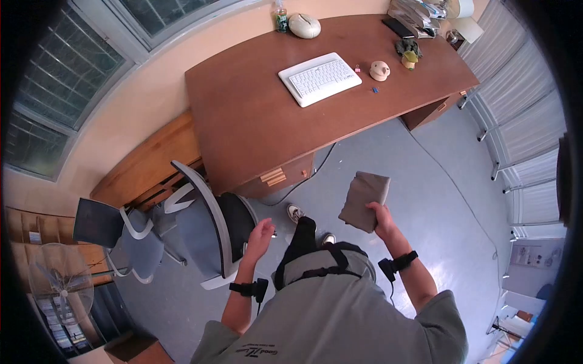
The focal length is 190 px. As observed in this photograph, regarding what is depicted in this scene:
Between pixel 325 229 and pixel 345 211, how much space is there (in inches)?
34.01

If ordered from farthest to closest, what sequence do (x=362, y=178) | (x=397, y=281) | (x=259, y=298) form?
(x=362, y=178) → (x=259, y=298) → (x=397, y=281)

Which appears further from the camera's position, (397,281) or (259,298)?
(259,298)

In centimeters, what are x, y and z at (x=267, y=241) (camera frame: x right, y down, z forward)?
(-5.4, 17.0, 50.1)

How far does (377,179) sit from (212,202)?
513mm

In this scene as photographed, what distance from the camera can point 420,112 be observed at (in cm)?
126.3

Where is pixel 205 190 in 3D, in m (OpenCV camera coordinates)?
(-0.261, 0.032, 0.555)

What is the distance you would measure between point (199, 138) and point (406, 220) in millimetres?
1540

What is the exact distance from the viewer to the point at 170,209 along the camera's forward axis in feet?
3.02

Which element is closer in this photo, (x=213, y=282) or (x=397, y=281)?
(x=397, y=281)

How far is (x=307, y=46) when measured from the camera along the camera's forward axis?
2.594 feet

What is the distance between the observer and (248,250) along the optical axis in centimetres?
47.5

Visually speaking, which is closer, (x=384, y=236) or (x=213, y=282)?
(x=384, y=236)

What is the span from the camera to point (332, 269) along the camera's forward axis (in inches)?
16.66

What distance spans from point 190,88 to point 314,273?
3.370 ft

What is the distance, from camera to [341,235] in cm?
134.7

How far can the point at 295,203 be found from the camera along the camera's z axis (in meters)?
1.46

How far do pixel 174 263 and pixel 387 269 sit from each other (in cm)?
179.6

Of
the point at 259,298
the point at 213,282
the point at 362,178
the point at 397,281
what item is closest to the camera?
the point at 397,281

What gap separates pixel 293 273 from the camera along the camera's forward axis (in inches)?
18.81

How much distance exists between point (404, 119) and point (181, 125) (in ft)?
6.22

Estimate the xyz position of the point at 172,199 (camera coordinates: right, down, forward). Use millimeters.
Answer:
(-652, 109, 912)

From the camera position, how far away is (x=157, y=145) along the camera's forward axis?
107.0cm
